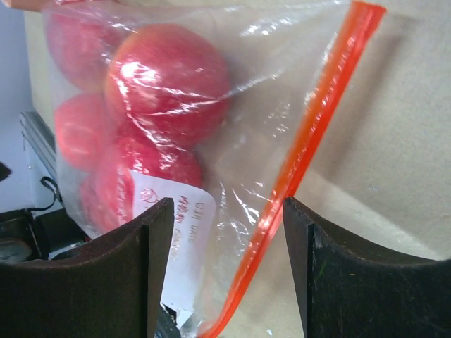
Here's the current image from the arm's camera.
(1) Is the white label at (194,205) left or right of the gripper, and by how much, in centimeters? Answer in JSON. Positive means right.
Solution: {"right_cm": -2.0}
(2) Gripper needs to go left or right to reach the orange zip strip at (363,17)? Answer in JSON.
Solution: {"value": "right"}
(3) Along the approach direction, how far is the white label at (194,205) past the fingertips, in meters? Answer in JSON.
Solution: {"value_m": 0.007}
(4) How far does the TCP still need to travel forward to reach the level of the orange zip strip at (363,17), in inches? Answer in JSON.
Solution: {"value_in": 1.4}
